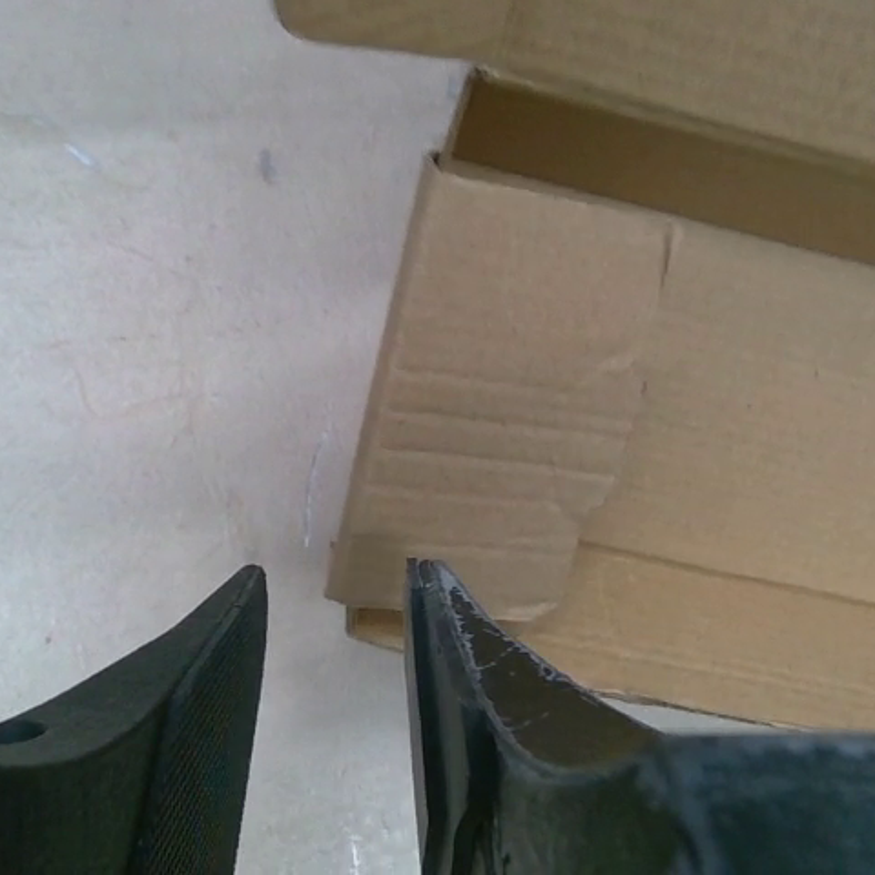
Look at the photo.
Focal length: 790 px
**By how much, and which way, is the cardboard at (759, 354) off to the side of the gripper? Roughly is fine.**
Right: 0.09 metres.

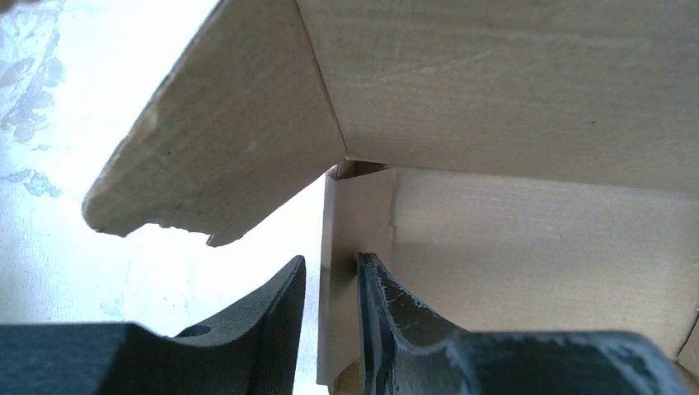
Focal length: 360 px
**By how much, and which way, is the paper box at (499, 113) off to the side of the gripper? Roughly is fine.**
Right: 0.04 metres.

